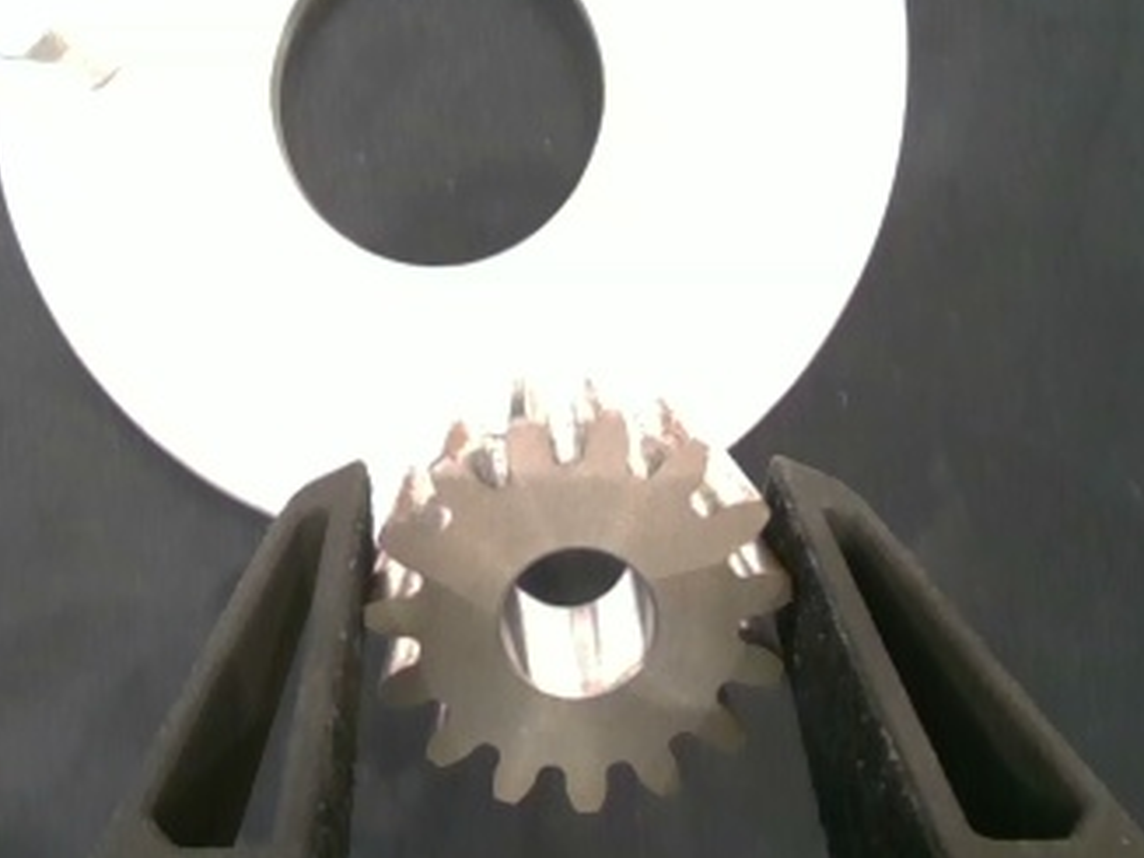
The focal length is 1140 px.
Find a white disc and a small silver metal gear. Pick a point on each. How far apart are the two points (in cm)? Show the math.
White disc: at (292, 355), depth ≈ 18.4 cm
Small silver metal gear: at (589, 653), depth ≈ 11.8 cm
Offset across the image ≈ 5.9 cm
Depth offset = 18.4 - 11.8 = 6.6 cm
Distance = sqrt(offset across the image^2 + depth offset^2) = sqrt(5.9^2 + 6.6^2) = 8.9 cm
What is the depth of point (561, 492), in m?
0.11
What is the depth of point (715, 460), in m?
0.11
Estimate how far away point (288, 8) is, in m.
0.17
